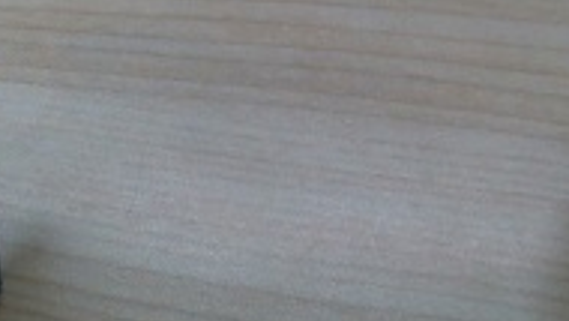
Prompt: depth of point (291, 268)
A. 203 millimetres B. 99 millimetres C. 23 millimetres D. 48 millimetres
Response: B.

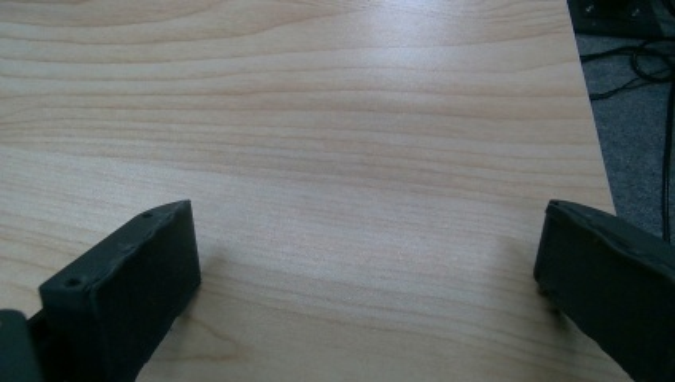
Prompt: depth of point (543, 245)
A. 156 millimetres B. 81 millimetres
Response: B.

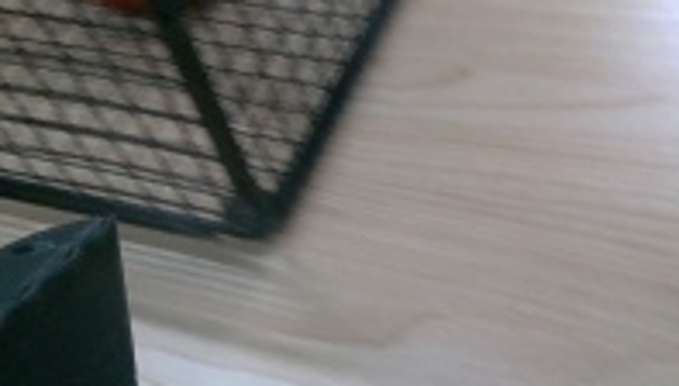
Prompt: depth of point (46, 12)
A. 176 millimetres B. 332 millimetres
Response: B.

